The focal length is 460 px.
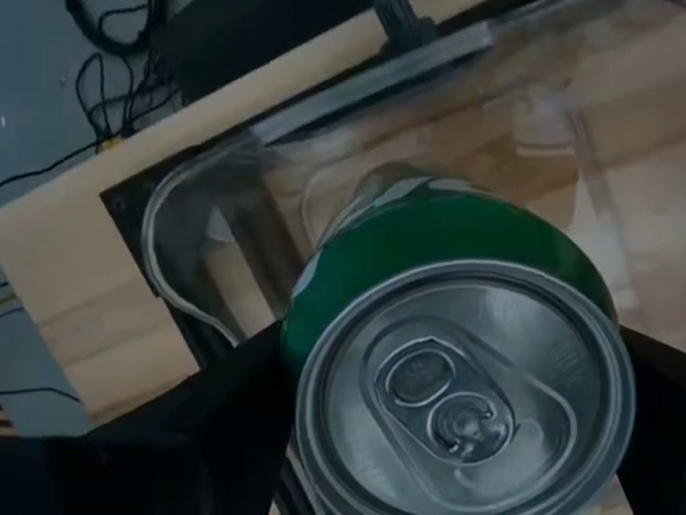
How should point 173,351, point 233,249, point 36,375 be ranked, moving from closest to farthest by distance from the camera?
point 233,249
point 173,351
point 36,375

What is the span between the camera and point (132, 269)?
28.4cm

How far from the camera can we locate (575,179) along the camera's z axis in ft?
0.685

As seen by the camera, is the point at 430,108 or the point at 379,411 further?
the point at 430,108

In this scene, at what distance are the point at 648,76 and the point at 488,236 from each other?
175 mm

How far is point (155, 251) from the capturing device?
0.807ft

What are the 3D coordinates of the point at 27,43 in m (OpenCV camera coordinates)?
(-0.745, -0.508, 1.174)

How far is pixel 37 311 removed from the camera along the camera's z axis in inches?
12.23

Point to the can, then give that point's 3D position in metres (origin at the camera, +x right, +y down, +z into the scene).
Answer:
[449,358], at (0.018, 0.017, 0.075)

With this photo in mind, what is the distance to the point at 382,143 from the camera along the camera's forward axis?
8.97 inches

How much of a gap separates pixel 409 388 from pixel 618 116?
0.186m

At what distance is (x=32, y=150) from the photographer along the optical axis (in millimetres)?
1242

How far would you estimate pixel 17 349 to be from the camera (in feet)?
4.512

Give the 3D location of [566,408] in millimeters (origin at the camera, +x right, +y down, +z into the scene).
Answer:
(37, 25, 74)

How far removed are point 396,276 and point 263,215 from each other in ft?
0.587

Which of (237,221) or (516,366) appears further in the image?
(237,221)

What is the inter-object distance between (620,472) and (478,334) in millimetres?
39

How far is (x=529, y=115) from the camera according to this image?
0.680 feet
